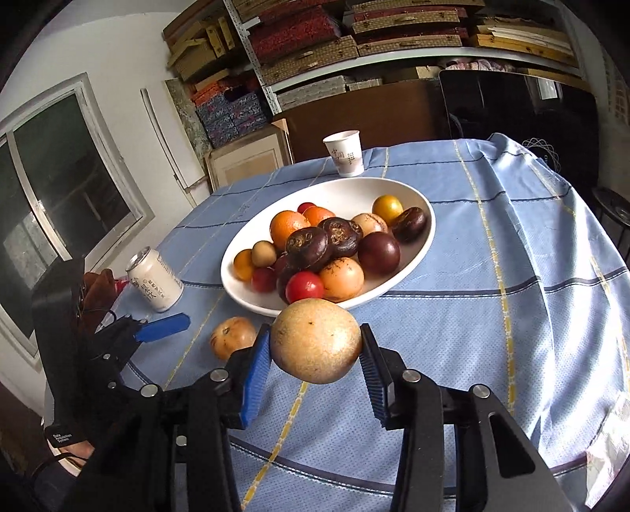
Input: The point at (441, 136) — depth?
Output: 95.3 cm
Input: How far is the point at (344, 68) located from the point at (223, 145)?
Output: 91.0 cm
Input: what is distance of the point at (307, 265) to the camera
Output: 18.9 cm
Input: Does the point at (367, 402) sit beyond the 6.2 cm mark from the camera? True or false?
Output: true
